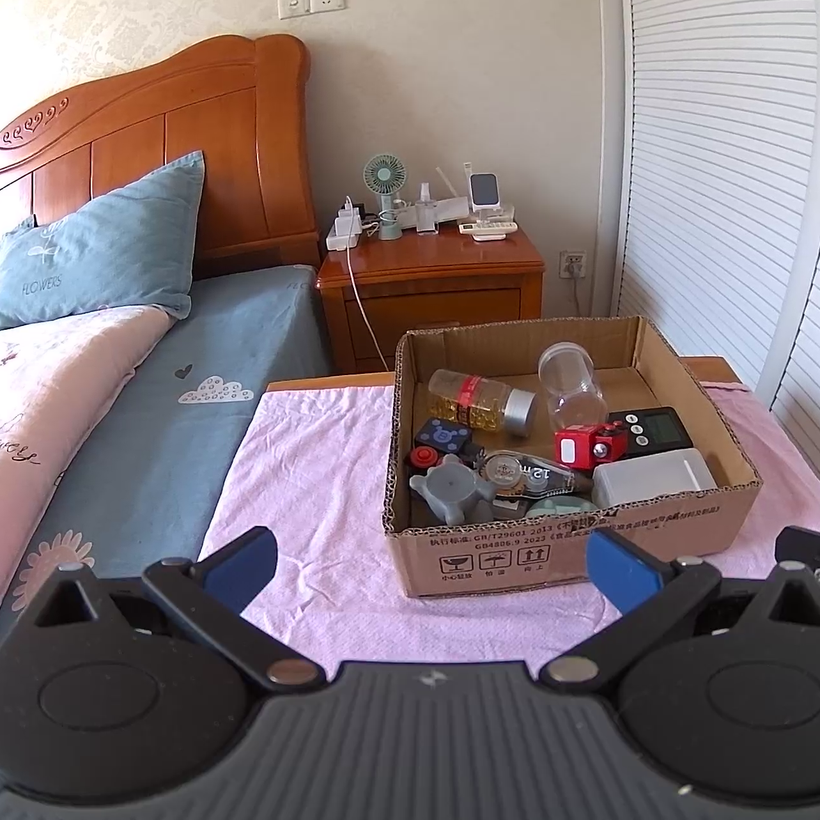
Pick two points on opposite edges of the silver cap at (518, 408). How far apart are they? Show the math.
Real span ≈ 3.6 cm
Edge pixels: (514, 434), (522, 390)
Span in pixels = √((522 - 514)² + (434 - 390)²) = 45 px
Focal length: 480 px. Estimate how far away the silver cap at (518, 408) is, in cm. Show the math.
Distance = focal length × real span / span in pixels = 480 × 3.6 / 45 = 38.4 cm
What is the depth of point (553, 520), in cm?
25.9
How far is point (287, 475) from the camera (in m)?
0.412
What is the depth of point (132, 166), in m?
0.910
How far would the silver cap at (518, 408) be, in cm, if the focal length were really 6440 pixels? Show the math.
Distance = focal length × real span / span in pixels = 6440 × 3.6 / 45 = 515.2 cm
